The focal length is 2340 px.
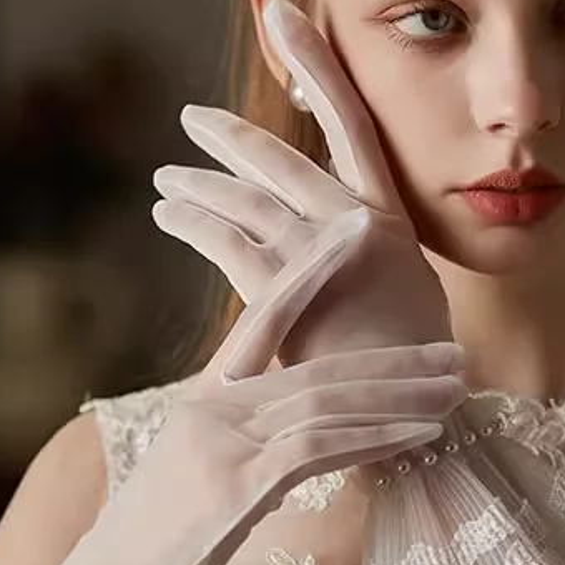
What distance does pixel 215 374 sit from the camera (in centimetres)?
114

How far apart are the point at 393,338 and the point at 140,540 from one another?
0.15 meters

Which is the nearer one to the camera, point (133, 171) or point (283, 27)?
point (283, 27)

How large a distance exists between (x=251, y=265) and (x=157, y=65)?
2.05 metres

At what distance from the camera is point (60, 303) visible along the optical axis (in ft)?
9.69

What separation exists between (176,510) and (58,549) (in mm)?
249

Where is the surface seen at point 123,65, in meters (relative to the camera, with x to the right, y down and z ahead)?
(-0.21, -0.28, 3.08)

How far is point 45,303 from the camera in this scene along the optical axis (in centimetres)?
294

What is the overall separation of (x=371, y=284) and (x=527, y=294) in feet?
0.71

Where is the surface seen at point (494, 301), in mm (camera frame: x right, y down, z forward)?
(120, 11, 1318)

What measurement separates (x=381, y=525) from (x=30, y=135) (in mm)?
1991

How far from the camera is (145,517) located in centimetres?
110

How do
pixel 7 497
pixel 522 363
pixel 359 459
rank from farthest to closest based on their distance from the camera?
1. pixel 7 497
2. pixel 522 363
3. pixel 359 459

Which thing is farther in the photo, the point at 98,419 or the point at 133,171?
the point at 133,171

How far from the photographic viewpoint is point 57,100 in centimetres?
305

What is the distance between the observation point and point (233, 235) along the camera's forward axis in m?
1.15

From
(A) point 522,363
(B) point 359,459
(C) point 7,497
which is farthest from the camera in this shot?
(C) point 7,497

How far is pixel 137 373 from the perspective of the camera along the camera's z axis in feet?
9.87

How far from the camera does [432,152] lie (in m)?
1.18

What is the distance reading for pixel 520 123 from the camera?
3.73 feet

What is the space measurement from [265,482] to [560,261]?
0.31 m

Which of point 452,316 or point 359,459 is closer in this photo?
point 359,459

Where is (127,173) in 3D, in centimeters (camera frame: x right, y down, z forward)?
(-20, -14, 309)
